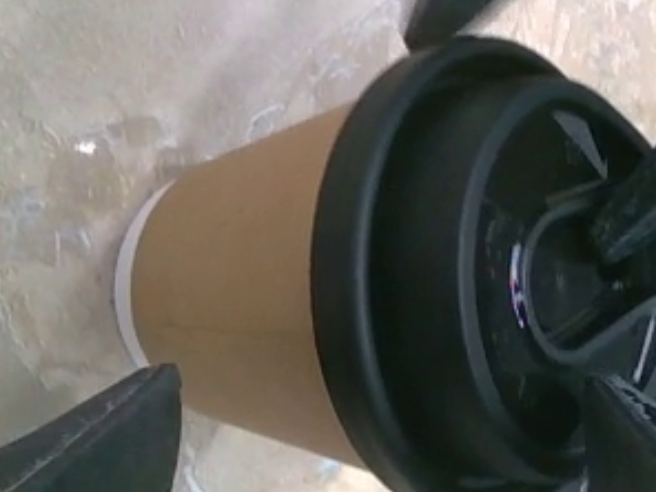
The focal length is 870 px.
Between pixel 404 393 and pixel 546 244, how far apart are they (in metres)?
0.036

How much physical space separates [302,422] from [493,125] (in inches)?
2.37

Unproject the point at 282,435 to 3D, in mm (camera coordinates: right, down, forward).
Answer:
(-8, 36, 167)

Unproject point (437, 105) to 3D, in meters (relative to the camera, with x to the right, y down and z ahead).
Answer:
(0.019, -0.024, 0.144)

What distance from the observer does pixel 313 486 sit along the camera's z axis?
0.243 metres

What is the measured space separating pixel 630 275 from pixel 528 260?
0.032 meters

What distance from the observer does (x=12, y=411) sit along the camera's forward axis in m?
0.191

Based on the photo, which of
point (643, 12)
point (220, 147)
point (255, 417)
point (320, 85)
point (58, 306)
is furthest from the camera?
point (643, 12)

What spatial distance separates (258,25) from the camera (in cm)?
23.7

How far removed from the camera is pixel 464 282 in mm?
126

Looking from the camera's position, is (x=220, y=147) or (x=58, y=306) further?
(x=220, y=147)

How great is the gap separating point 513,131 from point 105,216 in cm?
10.6

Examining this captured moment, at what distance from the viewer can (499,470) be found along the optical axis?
136 mm

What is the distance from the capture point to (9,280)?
0.628 feet

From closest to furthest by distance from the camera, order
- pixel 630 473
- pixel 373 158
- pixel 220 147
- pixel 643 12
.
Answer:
pixel 630 473
pixel 373 158
pixel 220 147
pixel 643 12

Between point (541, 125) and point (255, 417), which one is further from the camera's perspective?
point (255, 417)

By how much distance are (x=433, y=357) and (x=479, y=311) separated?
0.035 feet

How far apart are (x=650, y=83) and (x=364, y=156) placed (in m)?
0.295

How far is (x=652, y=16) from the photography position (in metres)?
0.388

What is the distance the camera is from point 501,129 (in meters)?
0.135

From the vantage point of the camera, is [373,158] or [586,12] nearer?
[373,158]

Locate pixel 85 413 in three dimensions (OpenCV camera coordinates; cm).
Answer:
(-3.3, 2.3, 12.3)

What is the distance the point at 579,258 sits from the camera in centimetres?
15.1
